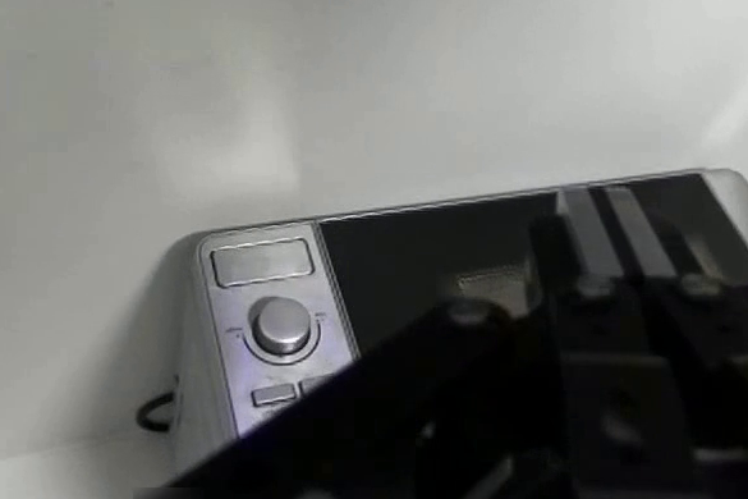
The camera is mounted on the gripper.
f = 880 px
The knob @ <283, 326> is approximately 3.5 cm in width.
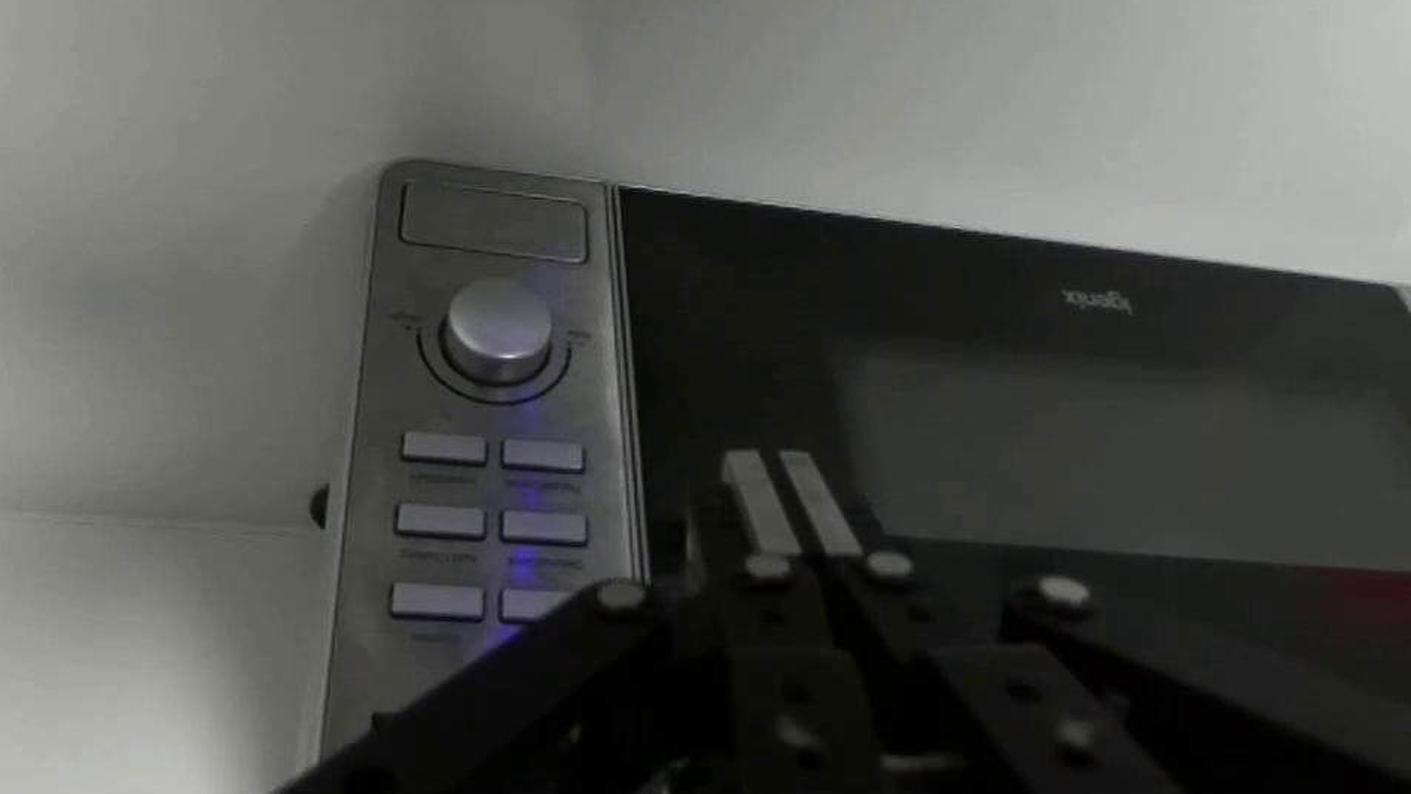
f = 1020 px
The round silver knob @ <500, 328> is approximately 3.2 cm in width.
